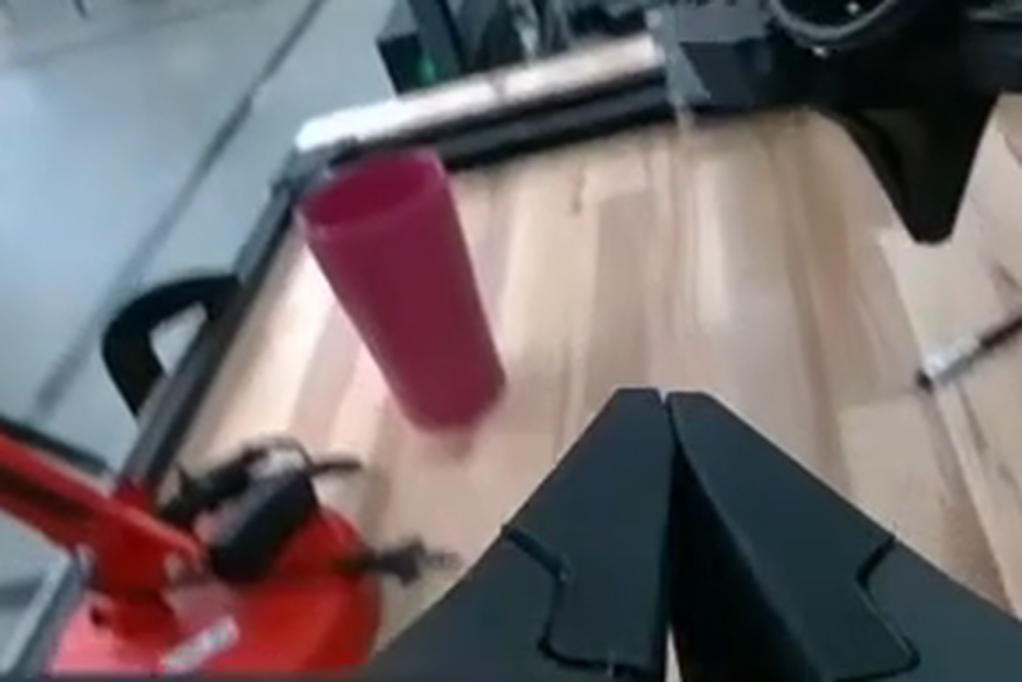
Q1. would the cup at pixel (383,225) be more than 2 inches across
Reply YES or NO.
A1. YES

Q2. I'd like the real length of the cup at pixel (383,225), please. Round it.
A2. Probably 6 inches.

